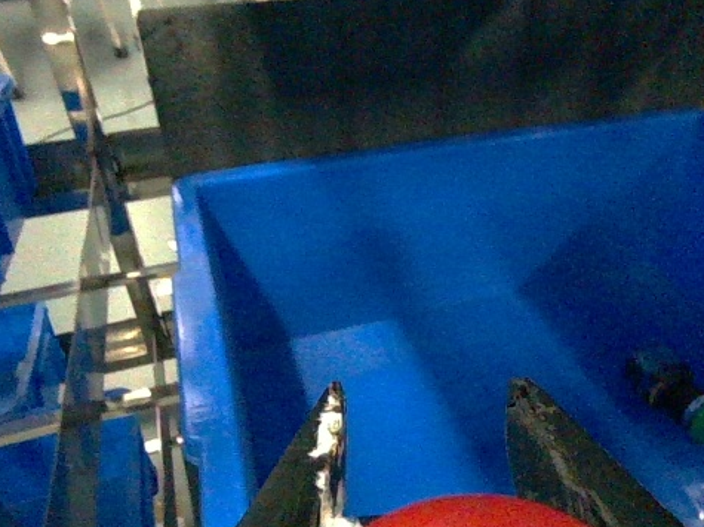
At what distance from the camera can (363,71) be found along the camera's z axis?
0.430 meters

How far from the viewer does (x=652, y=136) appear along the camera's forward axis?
1.685 ft

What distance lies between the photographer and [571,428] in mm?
82

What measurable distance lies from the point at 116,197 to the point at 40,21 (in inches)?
10.90

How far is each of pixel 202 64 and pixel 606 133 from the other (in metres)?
0.331

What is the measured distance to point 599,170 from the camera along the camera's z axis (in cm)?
51.8

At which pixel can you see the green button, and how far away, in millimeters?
[682, 395], 435 millimeters

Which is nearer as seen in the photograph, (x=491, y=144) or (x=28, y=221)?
(x=491, y=144)

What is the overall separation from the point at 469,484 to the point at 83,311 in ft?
1.266

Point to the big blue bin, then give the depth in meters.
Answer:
(211, 341), 0.293 meters

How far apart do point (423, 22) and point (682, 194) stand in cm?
30.6

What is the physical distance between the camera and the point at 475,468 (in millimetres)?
422

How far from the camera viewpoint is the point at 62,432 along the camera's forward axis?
1.383 ft

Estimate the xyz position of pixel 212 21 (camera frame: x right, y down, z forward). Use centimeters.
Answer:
(-8.9, -15.7, 38.8)

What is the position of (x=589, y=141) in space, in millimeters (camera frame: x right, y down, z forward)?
(200, -104, 497)

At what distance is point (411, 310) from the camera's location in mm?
547

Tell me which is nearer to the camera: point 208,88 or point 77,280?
point 208,88

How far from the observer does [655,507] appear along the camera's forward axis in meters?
0.068

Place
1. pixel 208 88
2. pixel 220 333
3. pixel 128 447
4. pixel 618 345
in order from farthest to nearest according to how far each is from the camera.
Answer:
pixel 128 447 > pixel 618 345 > pixel 208 88 > pixel 220 333
